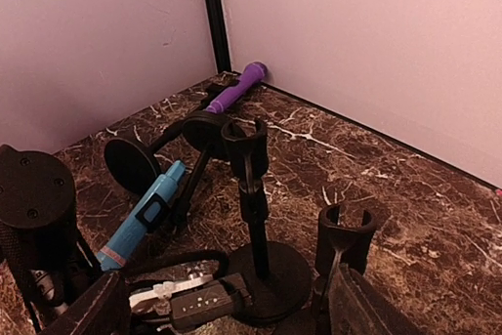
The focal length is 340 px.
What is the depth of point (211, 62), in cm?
91.4
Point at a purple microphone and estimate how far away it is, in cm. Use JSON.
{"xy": [254, 73], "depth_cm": 75.6}
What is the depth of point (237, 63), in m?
0.891
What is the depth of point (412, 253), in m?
0.357
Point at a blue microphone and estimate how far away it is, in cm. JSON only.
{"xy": [147, 215], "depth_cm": 42.0}
